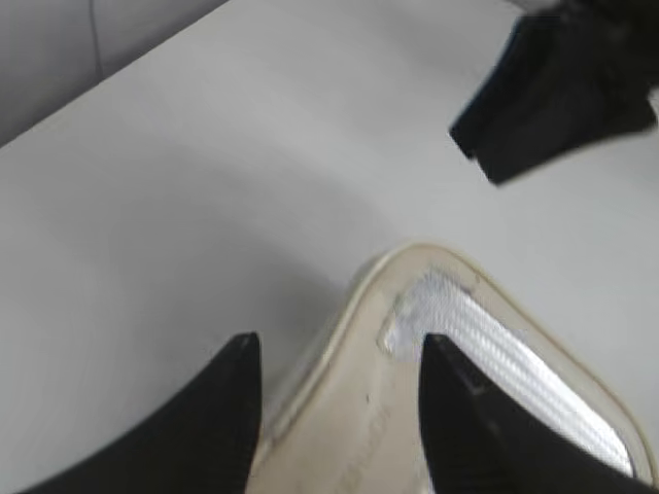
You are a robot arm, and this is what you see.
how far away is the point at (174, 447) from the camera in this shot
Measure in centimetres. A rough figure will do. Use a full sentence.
The point at (174, 447) has a depth from the camera of 7 cm.

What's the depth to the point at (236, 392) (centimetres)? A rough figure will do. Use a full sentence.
Seen from the camera, the point at (236, 392) lies at a depth of 9 cm.

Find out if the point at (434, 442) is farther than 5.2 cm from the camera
yes

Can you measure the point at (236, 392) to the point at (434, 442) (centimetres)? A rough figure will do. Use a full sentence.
The straight-line distance between the point at (236, 392) and the point at (434, 442) is 4 cm.

